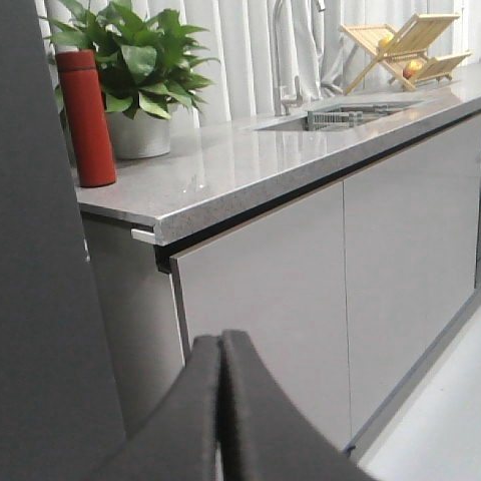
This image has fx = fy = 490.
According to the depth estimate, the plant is 1.0 metres from the camera.
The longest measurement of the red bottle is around 0.2 metres.
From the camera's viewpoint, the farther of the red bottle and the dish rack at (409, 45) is the dish rack.
